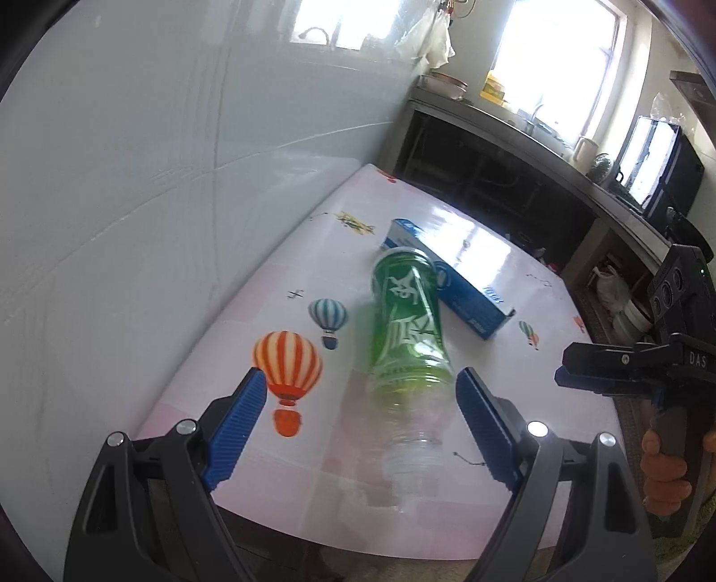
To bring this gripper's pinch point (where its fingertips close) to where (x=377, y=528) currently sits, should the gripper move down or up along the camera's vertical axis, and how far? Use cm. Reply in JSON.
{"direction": "down", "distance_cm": 12.8}

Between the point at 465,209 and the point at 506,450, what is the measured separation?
166.6cm

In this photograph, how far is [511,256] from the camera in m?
0.547

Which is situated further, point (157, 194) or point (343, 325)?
point (343, 325)

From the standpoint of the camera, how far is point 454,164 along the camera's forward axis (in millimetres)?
1392

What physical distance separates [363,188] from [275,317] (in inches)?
15.80

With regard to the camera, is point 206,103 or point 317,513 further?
point 317,513

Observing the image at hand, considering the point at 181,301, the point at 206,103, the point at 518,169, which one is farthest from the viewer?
the point at 518,169

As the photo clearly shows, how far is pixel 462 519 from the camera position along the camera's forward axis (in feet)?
0.520

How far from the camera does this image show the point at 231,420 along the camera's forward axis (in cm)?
7.7

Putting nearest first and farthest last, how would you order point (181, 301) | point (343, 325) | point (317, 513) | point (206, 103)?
1. point (206, 103)
2. point (317, 513)
3. point (181, 301)
4. point (343, 325)

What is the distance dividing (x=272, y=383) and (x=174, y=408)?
0.088 m

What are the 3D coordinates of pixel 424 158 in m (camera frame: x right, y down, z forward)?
(0.395, -0.847, 1.457)

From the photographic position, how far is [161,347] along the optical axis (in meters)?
0.181

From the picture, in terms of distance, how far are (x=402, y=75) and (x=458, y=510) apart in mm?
960

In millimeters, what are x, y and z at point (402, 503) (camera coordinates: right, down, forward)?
(33, 153, 164)

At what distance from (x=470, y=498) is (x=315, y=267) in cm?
29.8

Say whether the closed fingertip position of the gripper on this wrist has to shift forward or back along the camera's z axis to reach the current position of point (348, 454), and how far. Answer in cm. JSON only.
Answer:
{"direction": "forward", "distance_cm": 5.5}

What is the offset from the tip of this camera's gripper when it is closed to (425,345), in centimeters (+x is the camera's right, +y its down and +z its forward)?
(4.9, -0.2, 6.6)

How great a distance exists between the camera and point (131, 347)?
143mm

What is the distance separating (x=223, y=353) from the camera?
0.217 m

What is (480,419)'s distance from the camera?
0.084 m

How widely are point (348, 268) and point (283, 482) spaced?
0.257 meters

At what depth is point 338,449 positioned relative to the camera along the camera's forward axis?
18.7 centimetres

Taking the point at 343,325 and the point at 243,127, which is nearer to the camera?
the point at 243,127

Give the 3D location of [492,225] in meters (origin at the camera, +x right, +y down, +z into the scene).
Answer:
(0.795, -0.445, 1.464)

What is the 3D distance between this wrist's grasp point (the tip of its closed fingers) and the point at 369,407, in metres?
0.106
